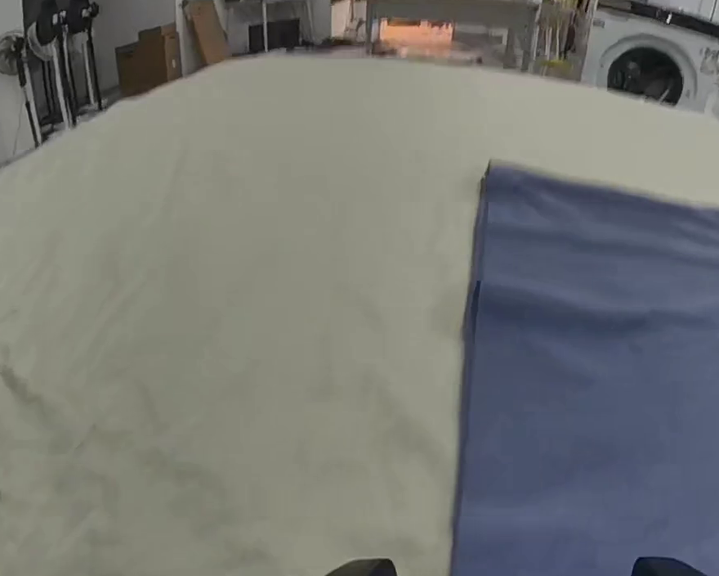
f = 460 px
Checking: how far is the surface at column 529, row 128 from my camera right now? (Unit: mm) 519 millimeters
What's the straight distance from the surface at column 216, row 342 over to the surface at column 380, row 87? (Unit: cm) 60.1 centimeters
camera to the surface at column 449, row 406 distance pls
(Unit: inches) 7.4 inches
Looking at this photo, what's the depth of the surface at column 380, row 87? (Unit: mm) 716 millimeters
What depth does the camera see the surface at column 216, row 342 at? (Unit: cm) 23.4 centimeters
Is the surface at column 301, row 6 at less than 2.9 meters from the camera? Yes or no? No
